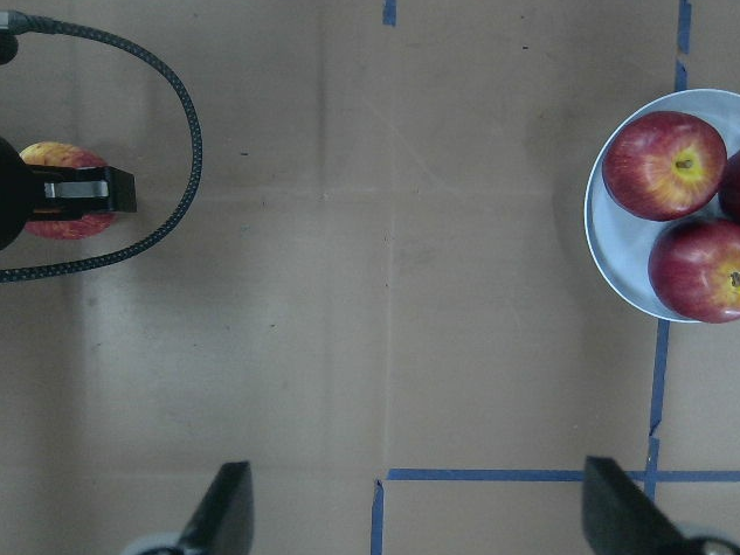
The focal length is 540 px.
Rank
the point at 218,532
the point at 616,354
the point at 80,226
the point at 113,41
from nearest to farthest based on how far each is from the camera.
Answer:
the point at 218,532 < the point at 80,226 < the point at 113,41 < the point at 616,354

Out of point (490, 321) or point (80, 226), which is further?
point (490, 321)

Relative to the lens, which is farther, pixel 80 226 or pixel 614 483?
pixel 80 226

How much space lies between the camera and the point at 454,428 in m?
0.463

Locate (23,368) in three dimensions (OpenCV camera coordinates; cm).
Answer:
(-29.0, 7.6, 45.5)

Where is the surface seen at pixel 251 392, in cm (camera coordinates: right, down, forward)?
(-10.0, 9.7, 45.8)

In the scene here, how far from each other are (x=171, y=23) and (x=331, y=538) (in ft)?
1.464

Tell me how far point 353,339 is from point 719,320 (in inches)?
10.75

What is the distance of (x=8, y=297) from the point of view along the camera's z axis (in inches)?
17.64

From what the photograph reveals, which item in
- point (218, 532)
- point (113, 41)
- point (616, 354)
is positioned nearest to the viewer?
point (218, 532)

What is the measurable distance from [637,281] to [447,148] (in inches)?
7.39

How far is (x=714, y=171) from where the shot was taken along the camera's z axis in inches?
14.61

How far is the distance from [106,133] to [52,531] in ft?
1.130

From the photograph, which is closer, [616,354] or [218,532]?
[218,532]

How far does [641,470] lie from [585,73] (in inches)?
13.30

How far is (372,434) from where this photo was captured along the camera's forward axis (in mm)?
463

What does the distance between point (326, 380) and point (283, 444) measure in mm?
68

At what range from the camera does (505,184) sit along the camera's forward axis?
0.440 meters

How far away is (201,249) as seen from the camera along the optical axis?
1.460ft

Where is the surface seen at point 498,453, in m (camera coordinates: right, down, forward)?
(0.110, 0.152, 0.465)

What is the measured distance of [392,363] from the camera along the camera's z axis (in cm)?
45.6

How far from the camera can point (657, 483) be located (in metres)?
0.468

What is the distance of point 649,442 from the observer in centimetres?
46.4
